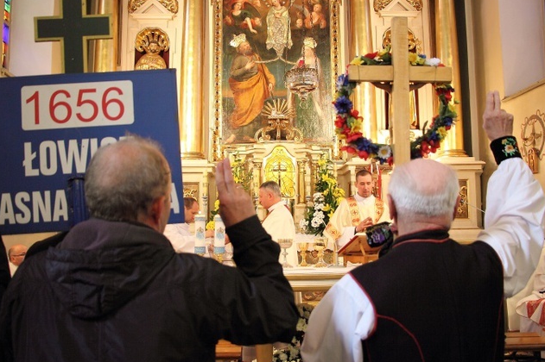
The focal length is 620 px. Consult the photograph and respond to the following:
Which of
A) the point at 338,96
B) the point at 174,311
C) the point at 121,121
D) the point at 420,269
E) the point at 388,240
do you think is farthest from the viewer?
the point at 338,96

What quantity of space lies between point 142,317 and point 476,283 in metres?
1.08

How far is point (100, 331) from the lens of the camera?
5.08 feet

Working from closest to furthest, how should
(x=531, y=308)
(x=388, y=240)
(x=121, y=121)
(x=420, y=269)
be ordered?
(x=420, y=269) → (x=121, y=121) → (x=388, y=240) → (x=531, y=308)

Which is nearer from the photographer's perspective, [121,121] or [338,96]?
[121,121]

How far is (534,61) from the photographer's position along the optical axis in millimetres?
10889

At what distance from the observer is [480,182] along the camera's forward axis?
11.6 metres

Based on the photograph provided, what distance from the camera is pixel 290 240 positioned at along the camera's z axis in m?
5.75

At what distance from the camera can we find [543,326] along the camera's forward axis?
7202 mm

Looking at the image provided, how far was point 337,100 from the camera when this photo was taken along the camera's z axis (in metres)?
3.79

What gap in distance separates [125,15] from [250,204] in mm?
11265

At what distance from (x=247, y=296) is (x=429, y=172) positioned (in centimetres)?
77

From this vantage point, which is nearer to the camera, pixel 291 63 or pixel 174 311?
pixel 174 311

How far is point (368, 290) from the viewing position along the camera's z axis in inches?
77.0

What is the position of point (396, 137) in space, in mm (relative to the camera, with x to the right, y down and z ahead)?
(647, -229, 3278)

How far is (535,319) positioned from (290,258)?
3019 millimetres

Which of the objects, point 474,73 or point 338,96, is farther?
point 474,73

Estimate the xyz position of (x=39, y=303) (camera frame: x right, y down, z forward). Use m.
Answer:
(-0.61, 0.32, 1.61)

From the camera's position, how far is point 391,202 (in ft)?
6.90

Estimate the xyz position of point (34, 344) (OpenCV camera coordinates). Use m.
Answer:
(-0.62, 0.43, 1.61)

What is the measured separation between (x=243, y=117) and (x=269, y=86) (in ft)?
2.65

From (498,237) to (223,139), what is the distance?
978cm

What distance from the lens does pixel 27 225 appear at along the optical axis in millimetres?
2279
